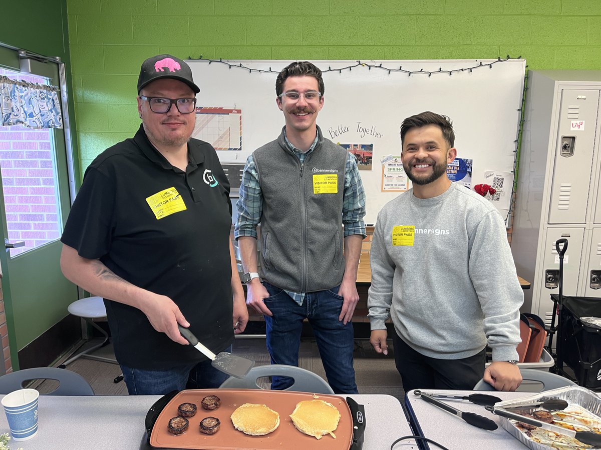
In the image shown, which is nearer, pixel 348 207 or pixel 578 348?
pixel 348 207

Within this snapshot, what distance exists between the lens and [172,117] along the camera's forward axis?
1.25 metres

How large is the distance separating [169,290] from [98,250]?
0.24 meters

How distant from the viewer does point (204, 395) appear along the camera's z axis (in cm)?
117

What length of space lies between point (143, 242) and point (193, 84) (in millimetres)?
520

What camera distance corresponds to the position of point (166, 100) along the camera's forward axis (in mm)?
1250

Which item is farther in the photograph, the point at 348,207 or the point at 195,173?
the point at 348,207

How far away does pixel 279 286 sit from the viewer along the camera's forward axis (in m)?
1.77

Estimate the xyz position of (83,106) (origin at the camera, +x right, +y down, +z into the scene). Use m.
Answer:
(-1.74, -0.95, 3.22)

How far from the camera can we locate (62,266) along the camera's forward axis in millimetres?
1247

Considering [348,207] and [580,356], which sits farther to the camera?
[580,356]

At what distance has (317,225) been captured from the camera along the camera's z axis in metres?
1.74

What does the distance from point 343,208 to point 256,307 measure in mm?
609

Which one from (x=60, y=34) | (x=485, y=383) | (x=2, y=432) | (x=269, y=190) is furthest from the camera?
(x=60, y=34)

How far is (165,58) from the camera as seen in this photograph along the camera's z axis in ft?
4.10

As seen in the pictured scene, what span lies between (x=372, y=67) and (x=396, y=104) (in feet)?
1.11

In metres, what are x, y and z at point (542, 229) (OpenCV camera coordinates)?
(1.76, 0.03, 2.92)

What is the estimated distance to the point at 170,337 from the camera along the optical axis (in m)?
1.18

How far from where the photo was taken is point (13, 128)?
2.67m

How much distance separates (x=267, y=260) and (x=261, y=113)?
173cm

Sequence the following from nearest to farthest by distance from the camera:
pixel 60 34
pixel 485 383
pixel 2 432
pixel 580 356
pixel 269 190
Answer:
1. pixel 2 432
2. pixel 485 383
3. pixel 269 190
4. pixel 580 356
5. pixel 60 34

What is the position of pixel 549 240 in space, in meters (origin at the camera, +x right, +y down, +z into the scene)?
(1.82, 0.11, 2.93)

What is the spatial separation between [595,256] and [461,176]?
43.6 inches
